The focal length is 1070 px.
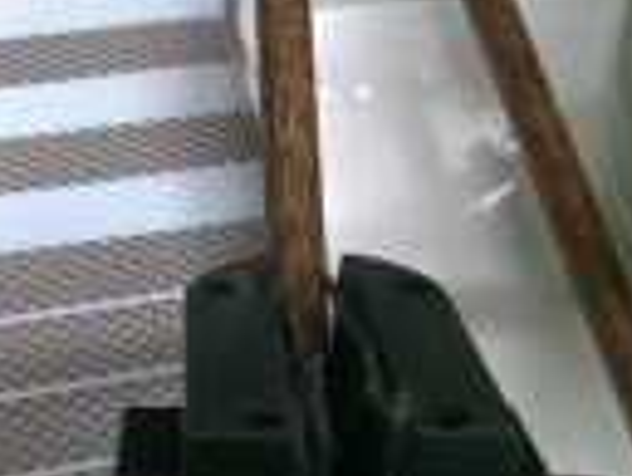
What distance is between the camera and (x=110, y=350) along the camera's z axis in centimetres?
15.6

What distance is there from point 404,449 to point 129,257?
9.6 centimetres

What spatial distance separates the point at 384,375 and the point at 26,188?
0.099 metres

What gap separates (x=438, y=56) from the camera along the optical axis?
0.671ft

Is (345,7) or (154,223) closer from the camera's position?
(154,223)

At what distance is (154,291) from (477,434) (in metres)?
0.094

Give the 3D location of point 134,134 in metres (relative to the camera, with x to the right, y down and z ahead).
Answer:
(-0.031, -0.017, 0.181)

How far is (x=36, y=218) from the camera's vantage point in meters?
0.167

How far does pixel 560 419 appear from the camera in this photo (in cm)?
16.4

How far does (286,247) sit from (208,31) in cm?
10.2

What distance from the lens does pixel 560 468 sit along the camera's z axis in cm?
15.9

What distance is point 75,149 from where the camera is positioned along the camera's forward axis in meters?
0.177

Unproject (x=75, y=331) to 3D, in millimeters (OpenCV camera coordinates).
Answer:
(-36, 14, 157)

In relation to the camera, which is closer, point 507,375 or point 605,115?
point 507,375

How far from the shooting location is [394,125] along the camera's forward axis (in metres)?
0.192

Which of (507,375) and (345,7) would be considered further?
(345,7)

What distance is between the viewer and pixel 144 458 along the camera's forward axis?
8.5 centimetres
